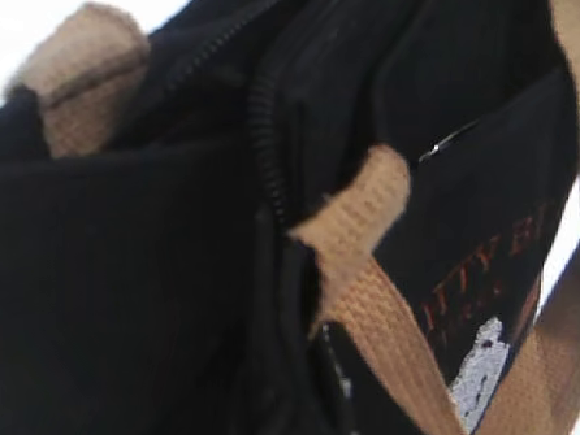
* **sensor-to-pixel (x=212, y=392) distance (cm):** 9
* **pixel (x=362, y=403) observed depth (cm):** 9
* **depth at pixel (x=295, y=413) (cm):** 8
